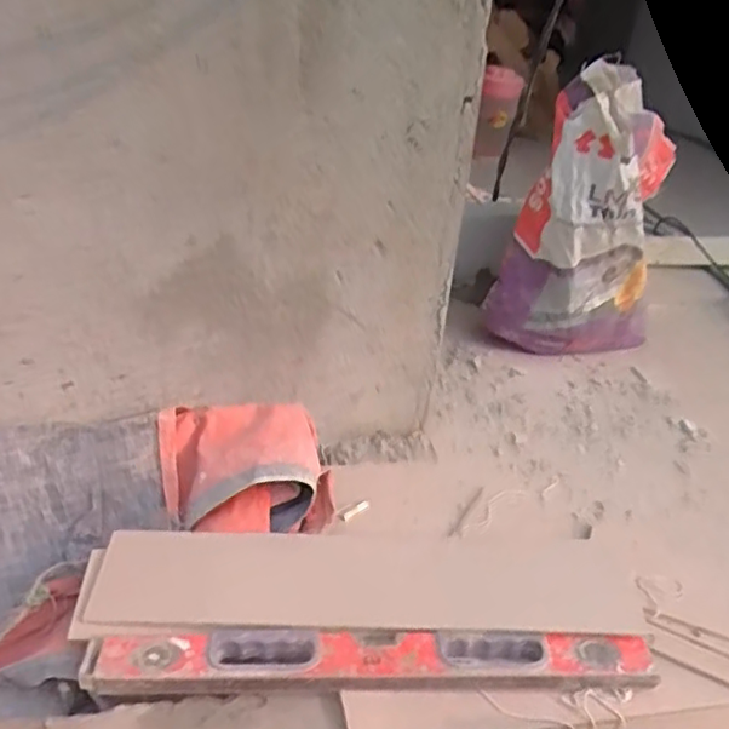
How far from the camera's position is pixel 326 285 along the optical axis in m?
0.97

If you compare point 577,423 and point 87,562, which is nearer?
point 87,562

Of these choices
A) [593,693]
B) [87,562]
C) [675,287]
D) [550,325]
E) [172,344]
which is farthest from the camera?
[675,287]

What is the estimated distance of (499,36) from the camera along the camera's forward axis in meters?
2.28

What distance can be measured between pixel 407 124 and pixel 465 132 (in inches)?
2.79

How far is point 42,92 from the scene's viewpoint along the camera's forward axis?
2.495 ft

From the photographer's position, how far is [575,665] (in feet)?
2.47

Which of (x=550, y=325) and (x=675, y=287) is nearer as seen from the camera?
(x=550, y=325)

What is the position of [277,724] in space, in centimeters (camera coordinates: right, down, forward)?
(-8.5, 35.4, 73.6)

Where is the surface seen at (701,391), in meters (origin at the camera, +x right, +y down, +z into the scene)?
(0.578, 0.047, 1.284)

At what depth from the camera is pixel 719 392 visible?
1.28m

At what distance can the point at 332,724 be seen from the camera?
737 mm

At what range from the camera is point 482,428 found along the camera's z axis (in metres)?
1.14

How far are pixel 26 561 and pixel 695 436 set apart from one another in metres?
0.97

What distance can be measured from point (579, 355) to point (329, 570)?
2.225 ft

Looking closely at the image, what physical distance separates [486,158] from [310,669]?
1783 mm

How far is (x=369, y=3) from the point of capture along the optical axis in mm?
818

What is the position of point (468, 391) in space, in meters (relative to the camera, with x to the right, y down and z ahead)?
(0.170, 0.045, 1.228)

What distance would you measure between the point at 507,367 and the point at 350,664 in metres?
0.68

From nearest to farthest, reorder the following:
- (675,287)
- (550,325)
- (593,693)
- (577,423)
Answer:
(593,693) < (577,423) < (550,325) < (675,287)

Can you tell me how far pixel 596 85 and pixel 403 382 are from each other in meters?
0.49

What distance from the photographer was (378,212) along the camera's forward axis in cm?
92.9

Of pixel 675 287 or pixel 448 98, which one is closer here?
pixel 448 98
